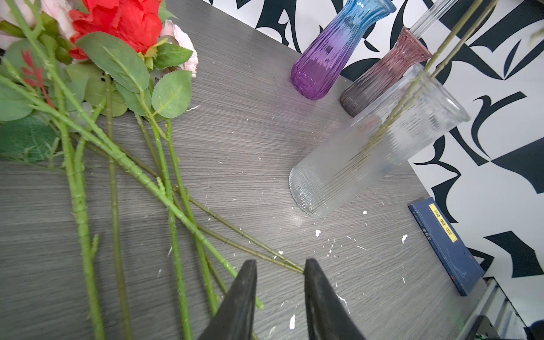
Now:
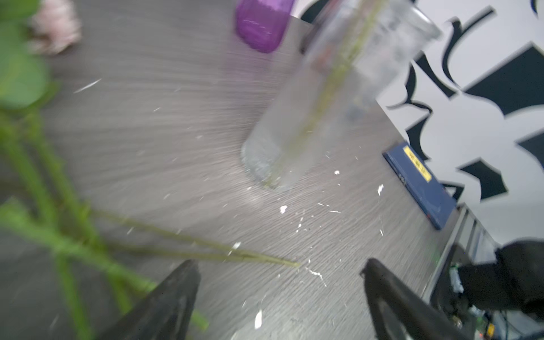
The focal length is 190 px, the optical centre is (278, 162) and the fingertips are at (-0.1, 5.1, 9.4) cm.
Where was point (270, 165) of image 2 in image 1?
[311, 193]
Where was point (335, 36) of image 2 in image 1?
[381, 108]
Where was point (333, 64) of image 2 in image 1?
[376, 129]
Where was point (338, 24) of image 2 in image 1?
[385, 99]
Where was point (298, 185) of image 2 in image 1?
[331, 216]
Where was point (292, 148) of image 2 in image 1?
[331, 185]
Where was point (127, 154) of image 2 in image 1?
[212, 161]
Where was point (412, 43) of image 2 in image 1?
[444, 120]
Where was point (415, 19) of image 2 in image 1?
[448, 104]
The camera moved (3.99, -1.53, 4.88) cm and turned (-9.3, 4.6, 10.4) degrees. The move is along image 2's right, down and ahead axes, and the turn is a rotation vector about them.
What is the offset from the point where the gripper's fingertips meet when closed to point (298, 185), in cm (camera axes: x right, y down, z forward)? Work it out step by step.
Same point in image 1: (331, 216)
Lens distortion: small
With the camera's turn undone = (331, 216) rotated by (9.3, -4.6, -10.4) degrees = (319, 175)
Shift in x = 319 - 298 = 21 px
Pixels from centre = 319 - 278 = 41 px
Depth = (focal length × move right - pixels from centre × move ahead) / shift = (190 × 3.99 - 41 × 4.88) / 21 = (758.1 - 200.08) / 21 = 558.02 / 21 = 26.6 cm
Right of the camera ≈ 2.8 cm
Down from the camera ≈ 3.0 cm
Offset = (right, down, depth) - fingertips = (2.8, 3.0, 26.6) - (-0.1, 5.1, 9.4) = (2.9, -2.1, 17.2) cm
Is that point where the fingertips would close? no
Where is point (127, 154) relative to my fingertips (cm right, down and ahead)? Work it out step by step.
Same point in image 1: (212, 161)
Lens distortion: small
With the camera's turn undone = (212, 161) rotated by (9.3, -4.6, -10.4) degrees = (192, 143)
Shift in x = 192 - 127 = 65 px
Pixels from centre = 192 - 278 = -86 px
Depth = (focal length × move right - pixels from centre × move ahead) / shift = (190 × 3.99 - (-86) × 4.88) / 65 = (758.1 - (-419.68)) / 65 = 1177.78 / 65 = 18.1 cm
Right of the camera = (x - centre x) × depth / focal length = (127 - 278) × 18.1 / 190 = -14.4 cm
Down from the camera = (y - centre y) × depth / focal length = (154 - 162) × 18.1 / 190 = -0.8 cm
Offset = (right, down, depth) - fingertips = (-14.4, -0.8, 18.1) - (-0.1, 5.1, 9.4) = (-14.3, -5.9, 8.7) cm
Is that point where the fingertips would close? no
